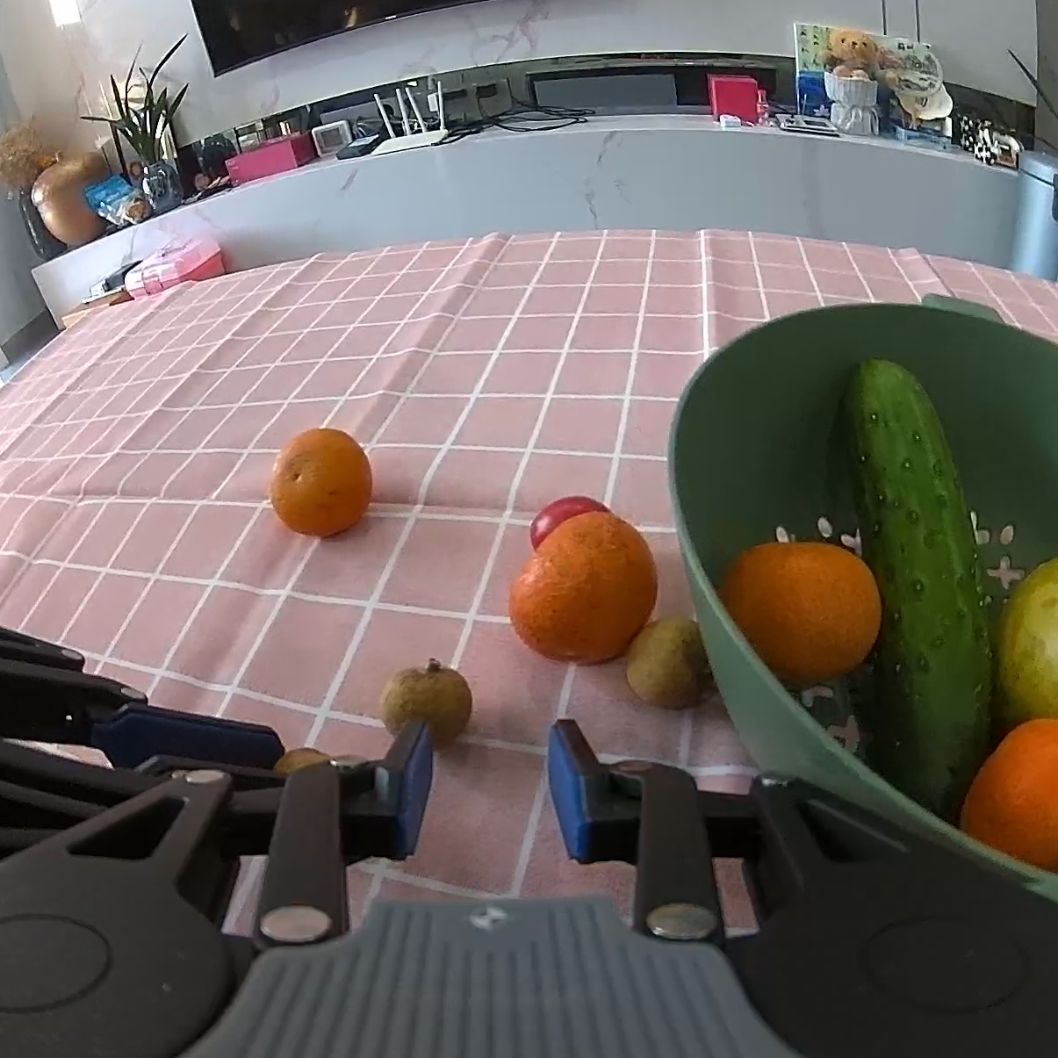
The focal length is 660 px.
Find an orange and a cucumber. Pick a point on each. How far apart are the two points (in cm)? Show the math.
Orange: at (586, 590), depth: about 17.8 cm
Cucumber: at (932, 661), depth: about 14.0 cm
Offset across the image: about 8.9 cm
Depth offset = 17.8 - 14.0 = 3.8 cm
Distance = sqrt(offset across the image^2 + depth offset^2) = sqrt(8.9^2 + 3.8^2) = 9.7 cm
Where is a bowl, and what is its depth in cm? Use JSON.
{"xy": [752, 467], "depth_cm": 19.1}
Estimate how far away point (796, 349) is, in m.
0.185
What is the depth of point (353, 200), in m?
1.568
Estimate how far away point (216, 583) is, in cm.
26.3
